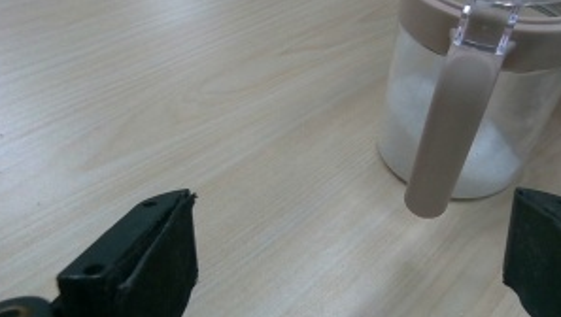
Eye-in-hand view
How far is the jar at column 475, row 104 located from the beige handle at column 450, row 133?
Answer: Around 1.3 centimetres.
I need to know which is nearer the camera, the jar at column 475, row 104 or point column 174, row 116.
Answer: The jar at column 475, row 104.
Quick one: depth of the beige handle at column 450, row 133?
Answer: Around 13.9 centimetres.
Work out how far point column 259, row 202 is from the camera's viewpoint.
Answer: Around 20.3 centimetres.
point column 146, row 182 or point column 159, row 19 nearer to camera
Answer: Point column 146, row 182.
